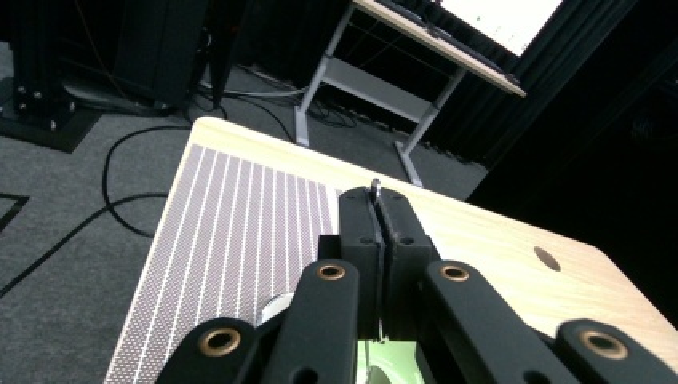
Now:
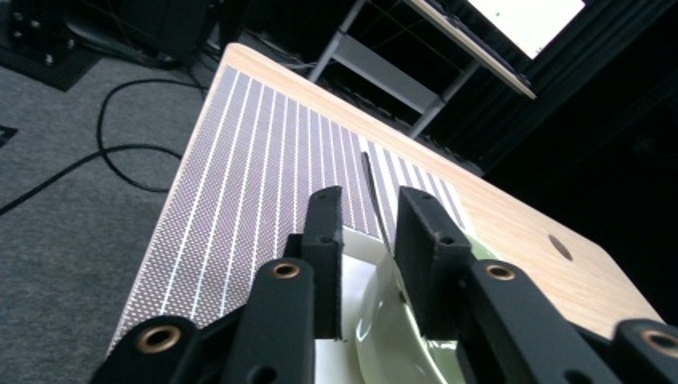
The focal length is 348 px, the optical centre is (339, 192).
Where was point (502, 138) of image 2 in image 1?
[503, 135]
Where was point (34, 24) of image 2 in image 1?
[36, 95]
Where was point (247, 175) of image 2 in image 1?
[210, 255]
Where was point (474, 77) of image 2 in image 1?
[464, 81]
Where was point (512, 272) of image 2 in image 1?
on the gripper
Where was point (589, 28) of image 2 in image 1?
[573, 17]
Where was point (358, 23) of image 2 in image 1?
[343, 45]
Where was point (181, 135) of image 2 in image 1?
hidden
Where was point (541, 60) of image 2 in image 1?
[528, 56]
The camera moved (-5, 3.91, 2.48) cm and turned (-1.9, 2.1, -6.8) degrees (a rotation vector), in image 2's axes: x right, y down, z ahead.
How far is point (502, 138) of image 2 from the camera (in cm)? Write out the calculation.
In image 1: (503, 135)
Lens distortion: small
Corrected for the turn = (503, 135) rotated by (1.9, -2.1, 6.8) degrees = (495, 143)
Parallax in x = 495 − 502 = -7 px, too small to triangulate
Estimated depth ≈ 267.3 cm
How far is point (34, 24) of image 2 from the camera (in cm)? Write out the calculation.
In image 1: (36, 95)
Lens distortion: small
Corrected for the turn = (36, 95) rotated by (1.9, -2.1, 6.8) degrees = (24, 41)
Parallax in y = 41 − 24 = 17 px
Pixels from centre = 41 − 192 = -151 px
Depth = (focal length × move down − pixels from centre × move ahead) / parallax = (348 × 3.91 − (-151) × 2.48) / 17 = (1360.68 − (-374.48)) / 17 = 1735.16 / 17 = 102.1 cm
